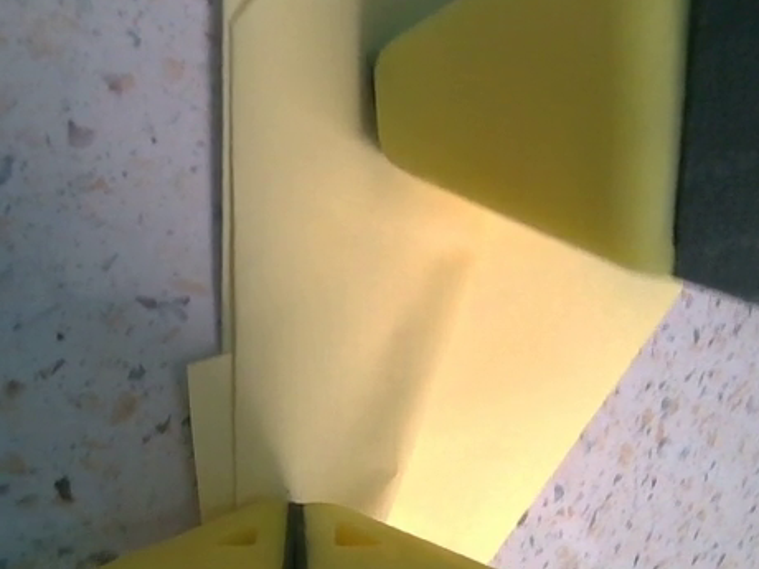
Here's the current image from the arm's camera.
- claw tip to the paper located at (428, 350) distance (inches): 1.4
